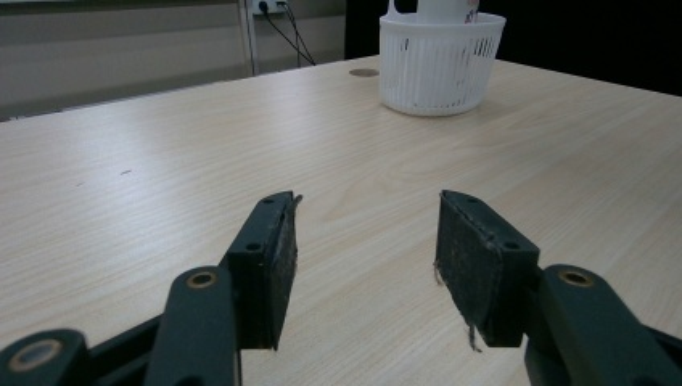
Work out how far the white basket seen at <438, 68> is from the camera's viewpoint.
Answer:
around 35.1cm
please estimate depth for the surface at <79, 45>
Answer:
around 124.1cm
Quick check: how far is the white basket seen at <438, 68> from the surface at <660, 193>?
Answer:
around 21.2cm
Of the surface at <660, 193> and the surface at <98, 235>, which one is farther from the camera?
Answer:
the surface at <660, 193>
